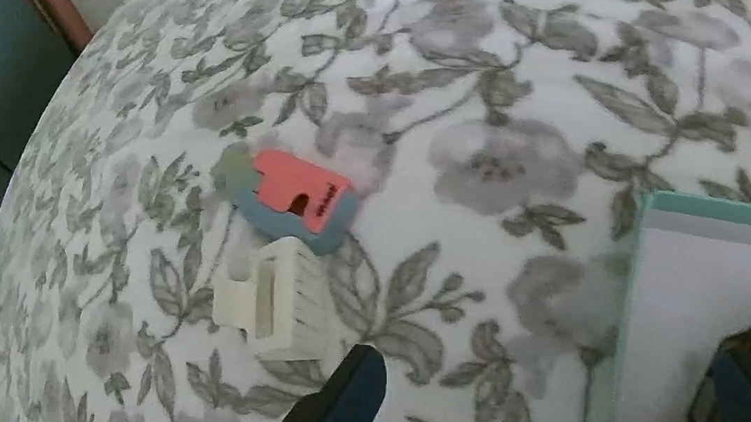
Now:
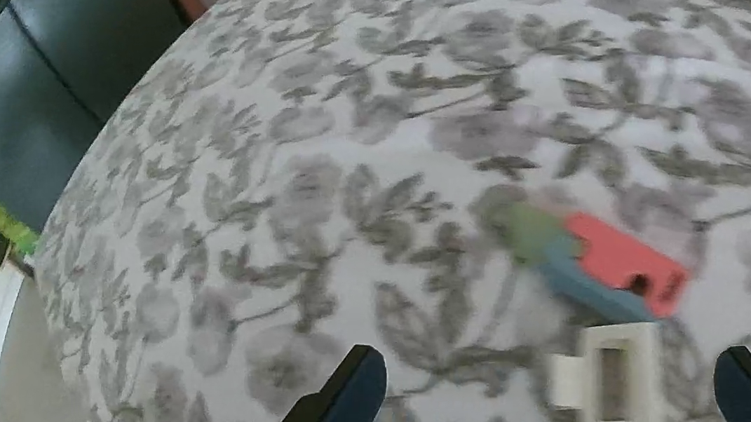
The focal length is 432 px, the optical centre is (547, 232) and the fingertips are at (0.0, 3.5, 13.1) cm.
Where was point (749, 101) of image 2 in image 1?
[472, 4]
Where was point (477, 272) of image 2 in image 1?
[208, 224]
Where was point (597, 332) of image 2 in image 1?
[257, 255]
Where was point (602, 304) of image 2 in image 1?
[273, 230]
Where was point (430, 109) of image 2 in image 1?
[202, 94]
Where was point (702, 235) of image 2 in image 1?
[392, 146]
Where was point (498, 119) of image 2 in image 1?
[237, 88]
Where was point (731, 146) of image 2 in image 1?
[442, 53]
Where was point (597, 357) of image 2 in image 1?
[257, 279]
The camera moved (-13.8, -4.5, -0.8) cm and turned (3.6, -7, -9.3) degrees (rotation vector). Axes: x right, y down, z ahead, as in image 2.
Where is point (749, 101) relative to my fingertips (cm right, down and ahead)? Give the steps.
Same point in image 1: (472, 4)
Lens distortion: too large to triangulate
Depth ≈ 28.1 cm
Right of the camera ≈ 14.8 cm
Down from the camera ≈ -9.6 cm
Offset = (right, down, depth) - fingertips = (14.8, -9.6, 28.1) - (0.0, 3.5, 13.1) = (14.8, -13.1, 15.0) cm
Between the fingers? no
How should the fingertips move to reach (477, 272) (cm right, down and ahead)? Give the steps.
Same point in image 1: (208, 224)
Lens distortion: too large to triangulate
Depth ≈ 23.3 cm
Right of the camera = (x - centre x) · depth / focal length = (477 - 547) · 23.3 / 432 = -3.8 cm
Down from the camera = (y - centre y) · depth / focal length = (272 - 232) · 23.3 / 432 = 2.2 cm
Offset = (right, down, depth) - fingertips = (-3.8, 2.2, 23.3) - (0.0, 3.5, 13.1) = (-3.8, -1.3, 10.2) cm
Between the fingers? no
